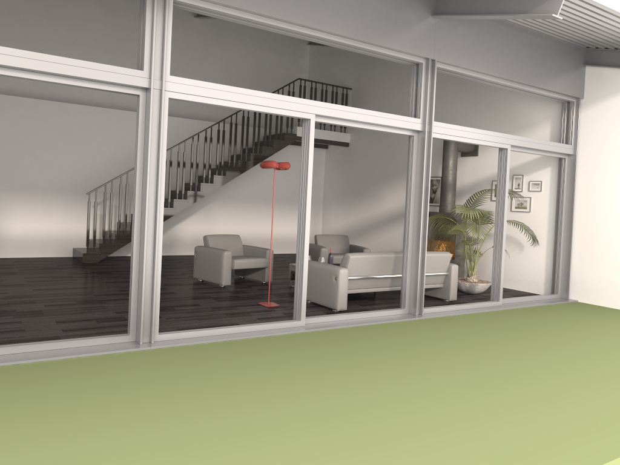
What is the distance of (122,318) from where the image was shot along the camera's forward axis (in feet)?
18.4

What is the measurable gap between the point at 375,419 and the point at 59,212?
896cm

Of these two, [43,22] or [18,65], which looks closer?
[18,65]

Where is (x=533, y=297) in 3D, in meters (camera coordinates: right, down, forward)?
(3.27, 1.26, 7.86)

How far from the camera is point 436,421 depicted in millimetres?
3306

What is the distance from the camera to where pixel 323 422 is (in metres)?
3.21

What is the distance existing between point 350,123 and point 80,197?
6914 mm

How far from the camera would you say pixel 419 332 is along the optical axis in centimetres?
562

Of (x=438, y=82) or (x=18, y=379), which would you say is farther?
(x=438, y=82)

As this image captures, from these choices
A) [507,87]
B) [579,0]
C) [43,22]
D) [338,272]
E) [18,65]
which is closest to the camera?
[18,65]

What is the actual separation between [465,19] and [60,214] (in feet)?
27.0

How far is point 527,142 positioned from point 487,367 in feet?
13.3

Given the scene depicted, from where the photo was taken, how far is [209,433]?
2.98 metres

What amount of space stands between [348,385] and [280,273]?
18.9 ft

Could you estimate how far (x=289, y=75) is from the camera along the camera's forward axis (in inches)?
562

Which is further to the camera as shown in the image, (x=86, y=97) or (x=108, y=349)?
(x=86, y=97)

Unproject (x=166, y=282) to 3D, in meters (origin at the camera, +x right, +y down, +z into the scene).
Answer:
(-2.15, 1.06, 8.06)

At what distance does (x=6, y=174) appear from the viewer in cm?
991

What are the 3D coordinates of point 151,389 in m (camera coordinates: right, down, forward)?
(-1.07, 1.20, 3.63)

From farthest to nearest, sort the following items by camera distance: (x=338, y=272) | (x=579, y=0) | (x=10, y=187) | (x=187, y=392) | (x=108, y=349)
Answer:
(x=10, y=187), (x=338, y=272), (x=579, y=0), (x=108, y=349), (x=187, y=392)

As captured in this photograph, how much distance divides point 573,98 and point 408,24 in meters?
3.47

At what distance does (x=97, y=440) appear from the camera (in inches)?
112

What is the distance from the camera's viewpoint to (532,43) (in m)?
7.38
